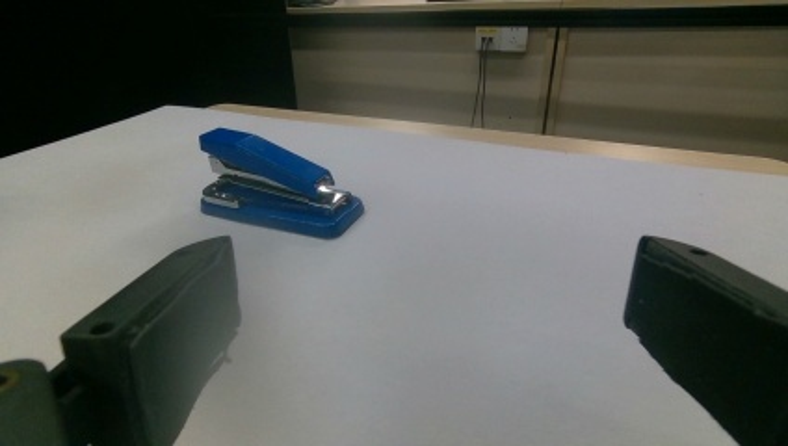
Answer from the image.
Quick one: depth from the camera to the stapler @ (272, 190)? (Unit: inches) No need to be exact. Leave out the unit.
12
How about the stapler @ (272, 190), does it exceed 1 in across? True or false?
True.
